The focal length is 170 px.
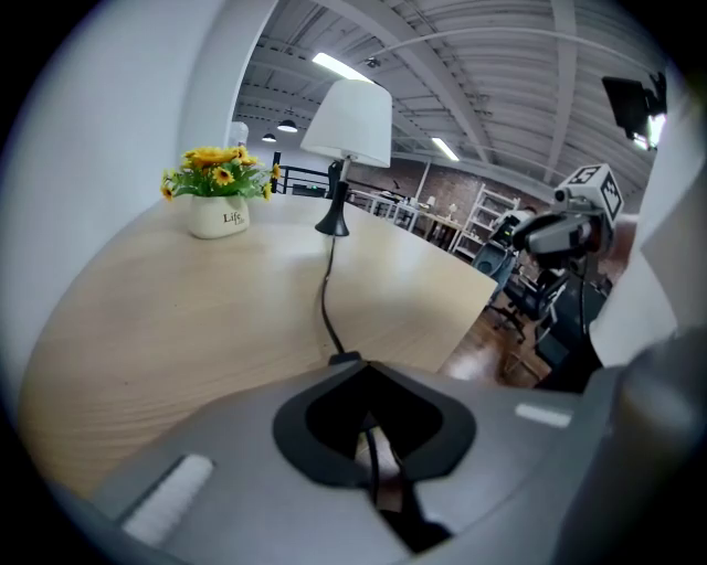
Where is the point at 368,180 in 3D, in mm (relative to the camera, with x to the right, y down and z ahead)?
(460, -3941, 5871)

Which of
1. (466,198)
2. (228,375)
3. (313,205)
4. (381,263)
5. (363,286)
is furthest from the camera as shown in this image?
(466,198)

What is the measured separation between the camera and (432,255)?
524 mm

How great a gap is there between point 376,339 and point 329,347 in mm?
53

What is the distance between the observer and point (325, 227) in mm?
421

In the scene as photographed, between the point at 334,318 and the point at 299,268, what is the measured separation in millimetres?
111

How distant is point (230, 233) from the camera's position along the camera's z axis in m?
0.281

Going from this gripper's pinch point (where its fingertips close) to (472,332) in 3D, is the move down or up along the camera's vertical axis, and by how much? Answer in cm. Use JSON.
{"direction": "down", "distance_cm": 49.7}

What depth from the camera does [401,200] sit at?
3881 mm

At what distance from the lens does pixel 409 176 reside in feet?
17.897

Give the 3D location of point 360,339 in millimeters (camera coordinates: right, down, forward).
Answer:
(4, 61, 171)

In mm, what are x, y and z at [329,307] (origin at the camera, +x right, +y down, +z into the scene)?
(-33, 31, 200)

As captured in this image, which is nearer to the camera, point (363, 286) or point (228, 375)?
point (228, 375)

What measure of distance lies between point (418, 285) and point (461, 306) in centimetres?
9.5

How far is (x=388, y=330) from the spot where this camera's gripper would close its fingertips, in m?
0.088

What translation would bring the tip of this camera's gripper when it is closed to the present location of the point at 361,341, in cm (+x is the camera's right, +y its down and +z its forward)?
(-0.2, 1.0, 5.9)

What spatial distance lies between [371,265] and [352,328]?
0.177 m

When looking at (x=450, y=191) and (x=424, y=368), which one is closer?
(x=424, y=368)

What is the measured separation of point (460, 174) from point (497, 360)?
5500 mm

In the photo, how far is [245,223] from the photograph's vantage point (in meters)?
0.315

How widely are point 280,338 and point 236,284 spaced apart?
0.102 meters

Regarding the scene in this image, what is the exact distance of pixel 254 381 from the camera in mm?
105

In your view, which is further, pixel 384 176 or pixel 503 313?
pixel 384 176

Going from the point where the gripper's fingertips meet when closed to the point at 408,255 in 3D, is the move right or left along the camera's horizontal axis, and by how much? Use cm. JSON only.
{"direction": "right", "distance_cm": 13.6}

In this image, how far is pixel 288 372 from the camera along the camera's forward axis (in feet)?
0.396

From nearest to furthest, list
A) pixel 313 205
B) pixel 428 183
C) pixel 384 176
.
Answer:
pixel 313 205, pixel 428 183, pixel 384 176

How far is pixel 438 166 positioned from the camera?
4686 millimetres
